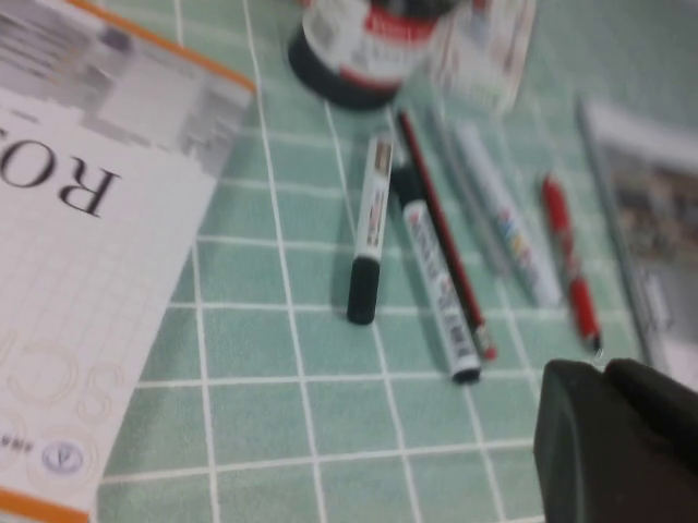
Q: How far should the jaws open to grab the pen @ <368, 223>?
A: approx. 0.016 meters
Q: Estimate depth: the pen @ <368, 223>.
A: approx. 0.391 meters
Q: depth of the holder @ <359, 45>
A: approx. 0.411 meters
